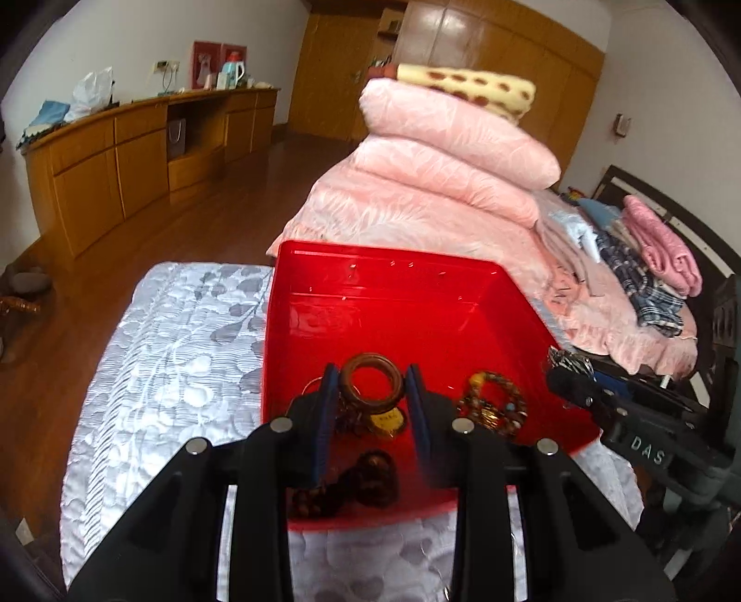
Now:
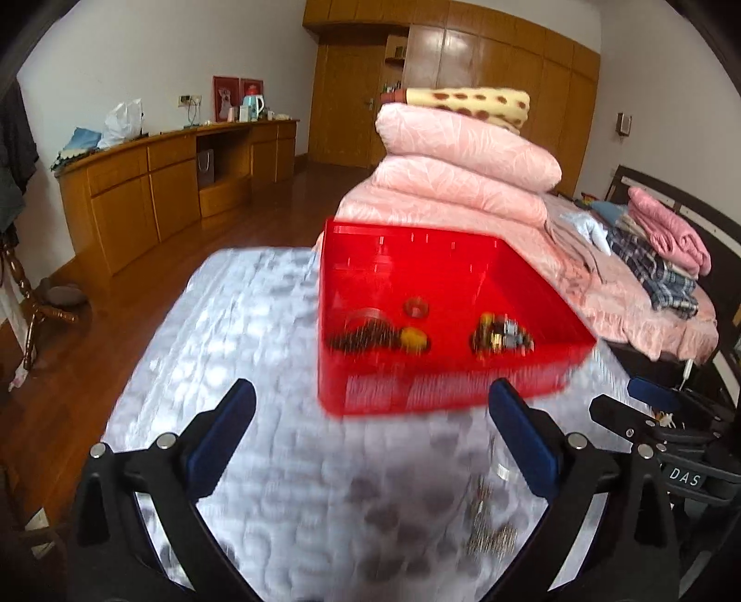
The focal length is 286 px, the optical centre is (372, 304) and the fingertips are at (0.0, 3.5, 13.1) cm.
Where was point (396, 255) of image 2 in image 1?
[370, 282]
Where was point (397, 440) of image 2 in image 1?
[363, 550]
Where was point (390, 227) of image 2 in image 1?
[365, 246]
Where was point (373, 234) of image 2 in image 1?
[343, 255]
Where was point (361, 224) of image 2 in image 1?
[327, 243]
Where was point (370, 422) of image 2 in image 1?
[332, 534]
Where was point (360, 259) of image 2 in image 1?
[324, 284]
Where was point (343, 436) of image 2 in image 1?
[303, 548]
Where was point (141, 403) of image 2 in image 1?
[84, 491]
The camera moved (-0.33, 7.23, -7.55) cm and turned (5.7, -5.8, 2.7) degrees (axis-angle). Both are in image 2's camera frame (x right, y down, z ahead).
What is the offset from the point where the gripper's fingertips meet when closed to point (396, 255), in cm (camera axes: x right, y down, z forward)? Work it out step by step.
Match in image 1: (370, 282)
Lens distortion: small
With the camera's turn undone = (370, 282) rotated by (-5.7, 5.8, -2.7) degrees = (399, 310)
Parallax in y = 310 − 255 = 55 px
Pixels from centre = 310 − 304 = 6 px
Depth = (focal length × move down − pixels from centre × move ahead) / parallax = (286 × 7.23 − 6 × (-7.55)) / 55 = (2067.78 − (-45.3)) / 55 = 2113.08 / 55 = 38.4 cm
Right of the camera = (x − centre x) × depth / focal length = (396 − 372) × 38.4 / 286 = 3.2 cm
Down from the camera = (y − centre y) × depth / focal length = (255 − 304) × 38.4 / 286 = -6.6 cm
From the fingertips = (right, down, depth) − fingertips = (3.2, -6.6, 38.4) − (0.0, 3.5, 13.1) = (3.2, -10.1, 25.3) cm
Between the fingers? no
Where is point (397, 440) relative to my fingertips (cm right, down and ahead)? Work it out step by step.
Match in image 1: (363, 550)
Lens distortion: too large to triangulate
Depth by eye ≈ 19.4 cm
Right of the camera ≈ 1.8 cm
Down from the camera ≈ 10.0 cm
From the fingertips = (right, down, depth) − fingertips = (1.8, 10.0, 19.4) − (0.0, 3.5, 13.1) = (1.8, 6.5, 6.3) cm
Between the fingers? no
